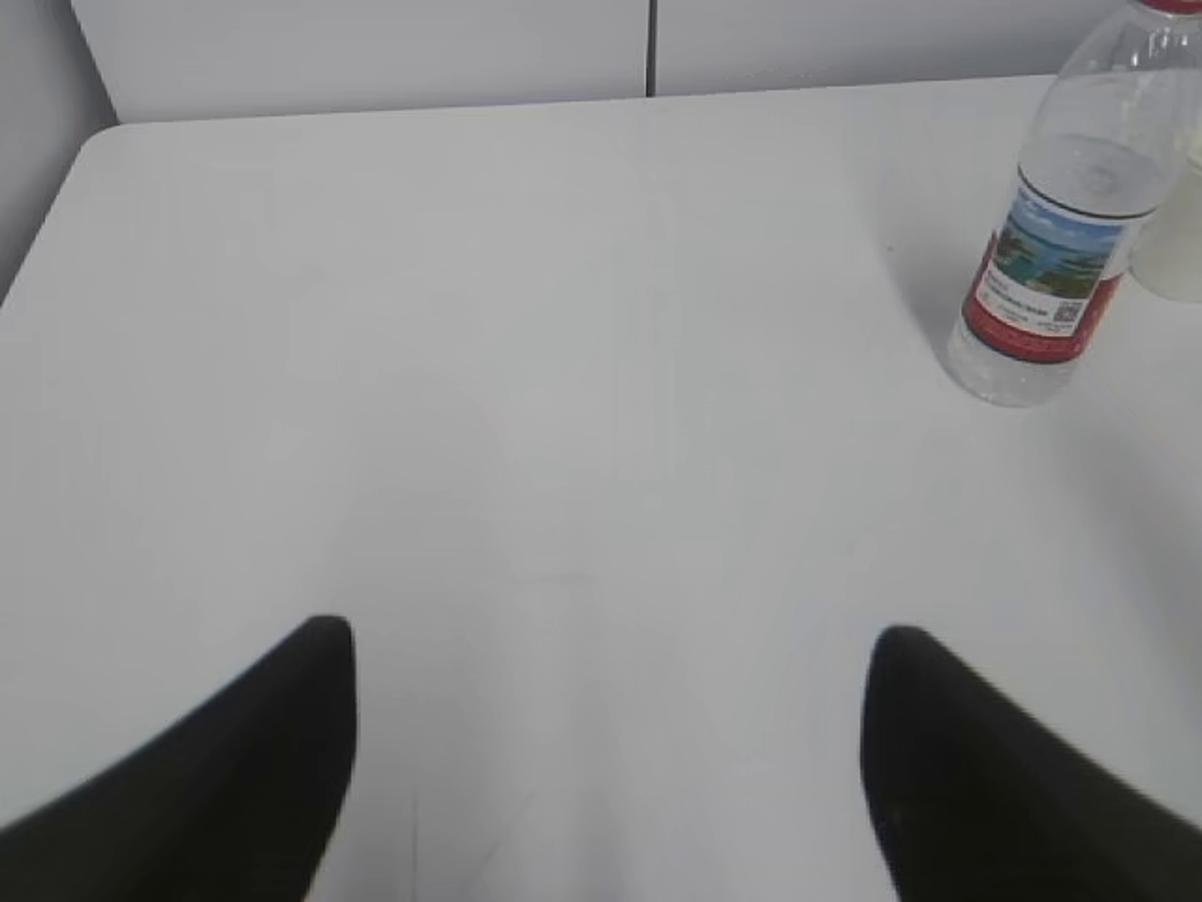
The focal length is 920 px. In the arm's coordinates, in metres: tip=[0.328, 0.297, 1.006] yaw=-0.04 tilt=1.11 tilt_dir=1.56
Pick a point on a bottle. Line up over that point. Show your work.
Bottle: pixel (1103, 151)
Going straight down, the gripper lands: below the picture
Gap right in the picture ≈ 0.193 m
Gap up in the picture ≈ 0.279 m
Picture right, in the arm's axes = (cos(yaw), sin(yaw)) = (cos(-0.04), sin(-0.04)) = (0.999, -0.040)
Picture up, in the arm's axes = (-sin(yaw), cos(yaw)) = (0.040, 0.999)
Move = gap right * picture right + gap up * picture up = 0.193 * (0.999, -0.040) + 0.279 * (0.040, 0.999) = (0.204, 0.271) m
New position = tip + move = (0.328, 0.297) + (0.204, 0.271) = (0.532, 0.568) m
Distance to move = sqrt(0.204^2 + 0.271^2) = 0.339 m
Lined up before moving (within 0.02 m)? 0.339 >= 0.02, so no
